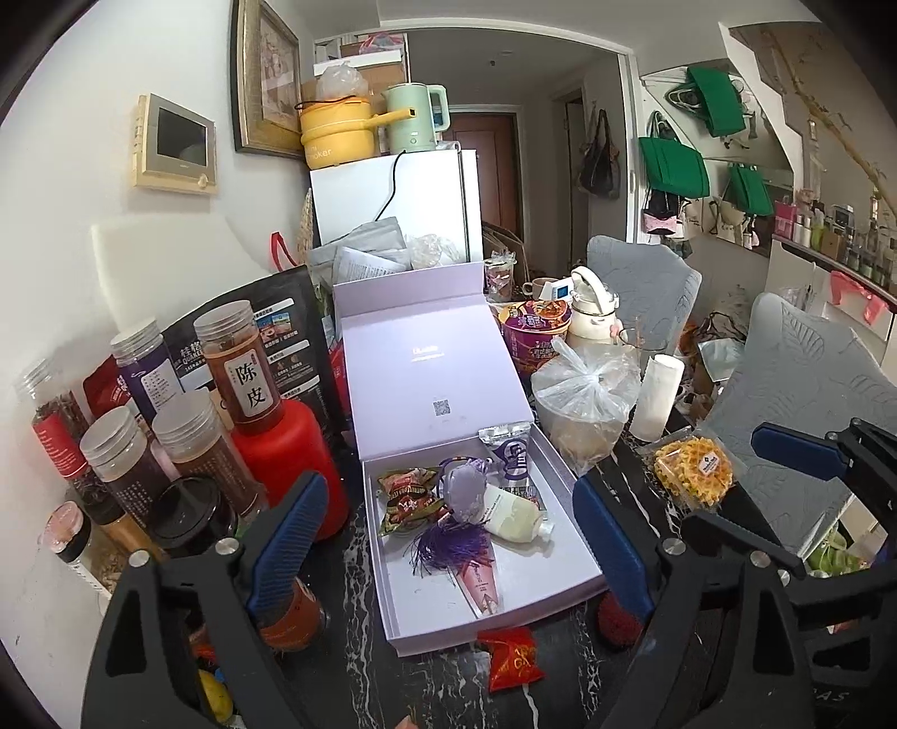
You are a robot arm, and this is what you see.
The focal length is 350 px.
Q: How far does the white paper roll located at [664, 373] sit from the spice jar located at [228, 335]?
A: Approximately 494 millimetres.
